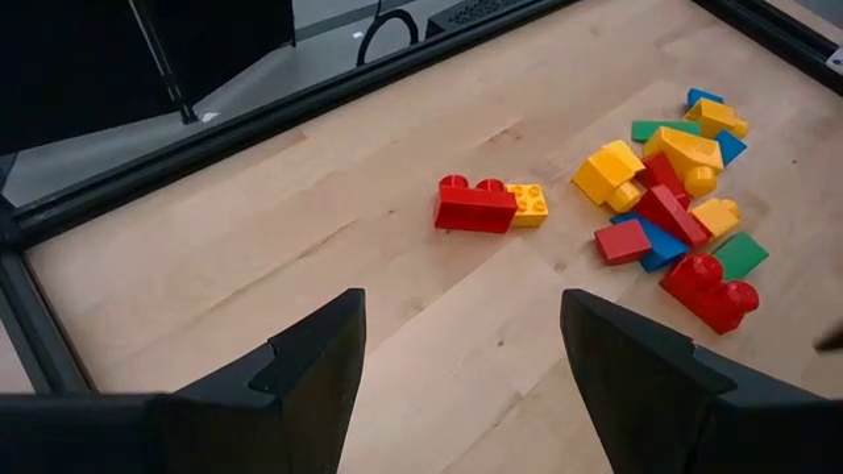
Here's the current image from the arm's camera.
For the yellow block, what's the left/right correction for the gripper? Reply in plain English.
Answer: For the yellow block: 7.9 cm right.
Compute the distance along the gripper's forward axis from the finger tips to the yellow block. Reply in plain English.
Answer: That'd be 25.8 cm.
